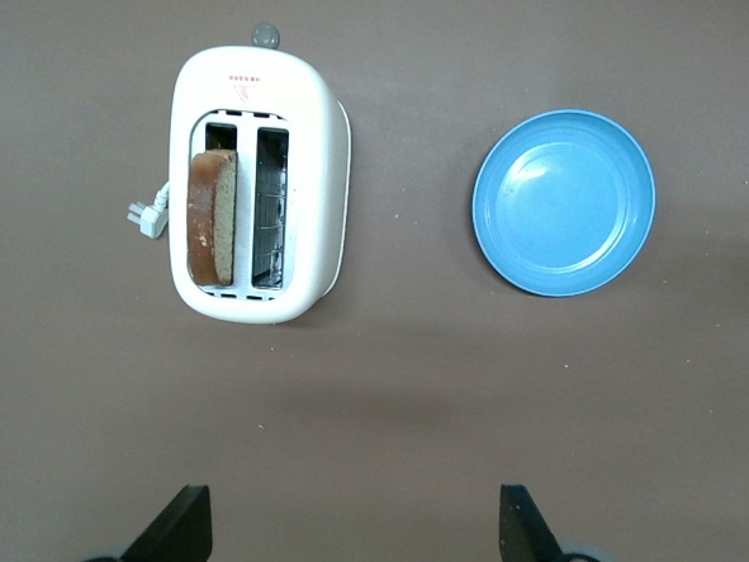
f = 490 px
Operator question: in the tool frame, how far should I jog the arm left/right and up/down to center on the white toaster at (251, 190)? 10.1 cm left, then 13.8 cm up
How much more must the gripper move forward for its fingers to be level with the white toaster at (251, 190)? about 24.7 cm
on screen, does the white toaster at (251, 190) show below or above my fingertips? above
